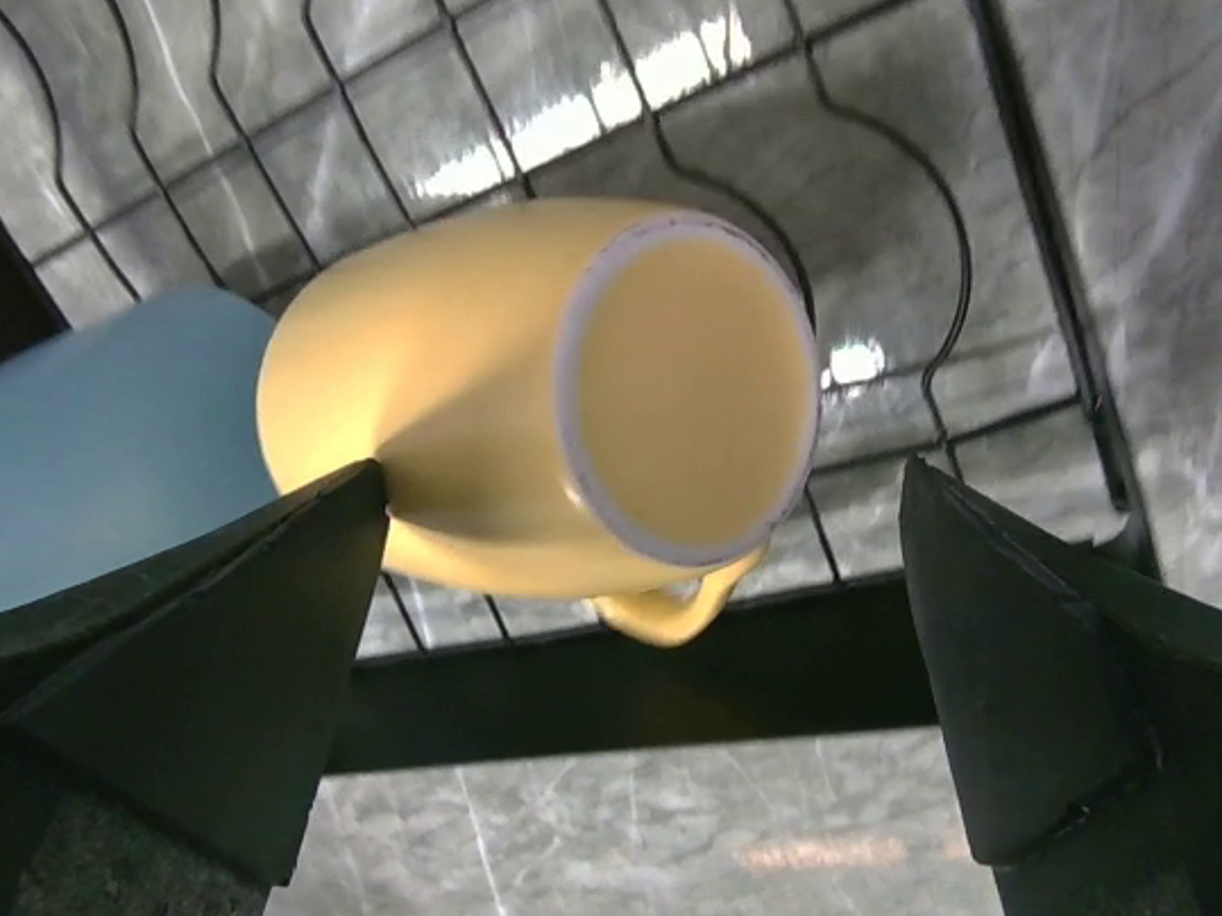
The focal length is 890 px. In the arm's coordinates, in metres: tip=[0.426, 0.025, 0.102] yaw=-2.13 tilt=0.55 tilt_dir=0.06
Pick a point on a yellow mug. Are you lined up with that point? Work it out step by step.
Yellow mug: at (574, 377)
Spot straight below the gripper: (638, 482)
Gap right in the image ≈ -0.005 m
Gap up in the image ≈ 0.024 m
Image right, in the arm's axes = (cos(yaw), sin(yaw)) = (cos(-2.13), sin(-2.13)) = (-0.531, -0.848)
Image up, in the arm's axes = (-sin(yaw), cos(yaw)) = (0.848, -0.531)
Move = gap right × image right + gap up × image up = -0.005 × (-0.531, -0.848) + 0.024 × (0.848, -0.531) = (0.023, -0.009) m
Target = tip + move = (0.426, 0.025) + (0.023, -0.009) = (0.449, 0.016) m
Distance to move = √(0.023² + (-0.009)²) = 0.025 m
Lined up (within 0.02 m)? 0.025 ≥ 0.02, so no
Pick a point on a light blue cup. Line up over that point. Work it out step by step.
Light blue cup: at (100, 450)
Spot straight below the gripper: (638, 482)
Gap right in the image ≈ -0.131 m
Gap up in the image ≈ -0.018 m, after correcting for the viewing angle (in raw pixels, the point is above the landing spot)
Image right, in the arm's axes = (cos(yaw), sin(yaw)) = (cos(-2.13), sin(-2.13)) = (-0.531, -0.848)
Image up, in the arm's axes = (-sin(yaw), cos(yaw)) = (0.848, -0.531)
Move = gap right × image right + gap up × image up = -0.131 × (-0.531, -0.848) + (-0.018) × (0.848, -0.531) = (0.054, 0.121) m
Target = tip + move = (0.426, 0.025) + (0.054, 0.121) = (0.480, 0.146) m
Distance to move = √(0.054² + 0.121²) = 0.133 m
Lined up already (within 0.02 m)? 0.133 ≥ 0.02, so no
